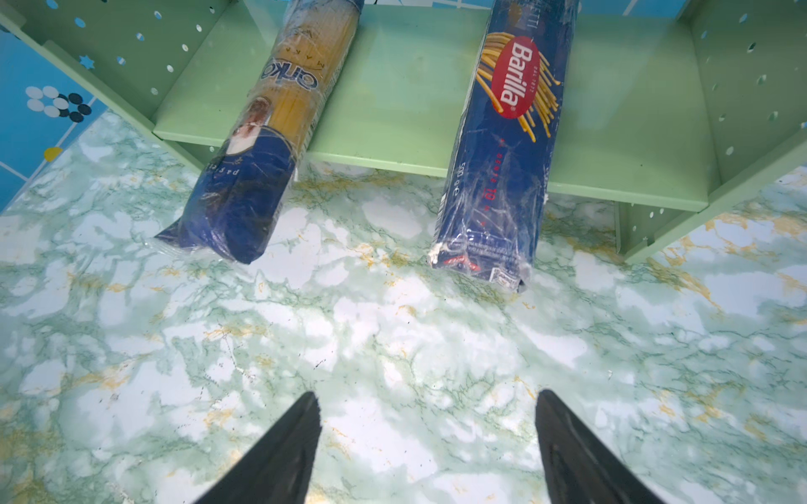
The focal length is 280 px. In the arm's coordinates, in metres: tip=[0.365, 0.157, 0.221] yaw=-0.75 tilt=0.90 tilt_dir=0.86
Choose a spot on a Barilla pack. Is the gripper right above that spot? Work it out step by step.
Barilla pack: at (494, 198)
Where the gripper would land: (428, 394)
Offset right in the image ≈ 0.042 m
Offset up in the image ≈ 0.101 m
Image right, in the arm's axes = (cos(yaw), sin(yaw)) = (cos(-0.75), sin(-0.75)) = (0.732, -0.682)
Image up, in the arm's axes = (-sin(yaw), cos(yaw)) = (0.682, 0.732)
Move = offset right · image right + offset up · image up = 0.042 · (0.732, -0.682) + 0.101 · (0.682, 0.732) = (0.100, 0.045) m
Goal = tip + move = (0.365, 0.157) + (0.100, 0.045) = (0.465, 0.202) m
Length of the move = √(0.100² + 0.045²) = 0.110 m
Lined up (within 0.02 m)? 0.110 ≥ 0.02, so no
